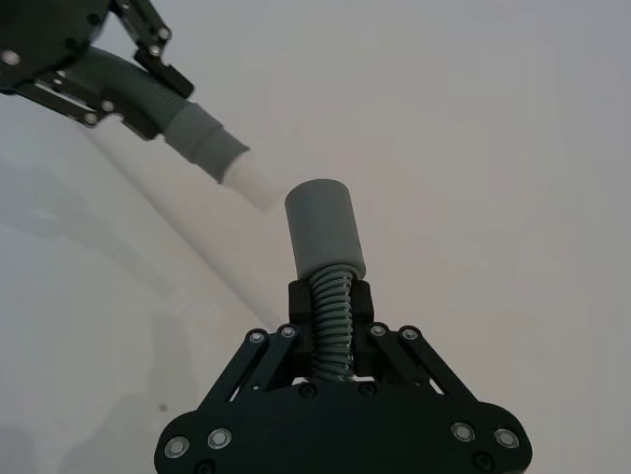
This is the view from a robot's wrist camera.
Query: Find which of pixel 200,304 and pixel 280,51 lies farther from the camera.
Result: pixel 280,51
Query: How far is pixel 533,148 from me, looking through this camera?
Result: 0.405m
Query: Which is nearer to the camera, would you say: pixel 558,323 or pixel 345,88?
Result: pixel 558,323
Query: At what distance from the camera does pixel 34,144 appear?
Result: 0.392m
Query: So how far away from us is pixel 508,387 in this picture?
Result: 0.393m
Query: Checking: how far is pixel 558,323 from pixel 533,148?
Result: 0.166m
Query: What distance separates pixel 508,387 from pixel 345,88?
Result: 0.337m
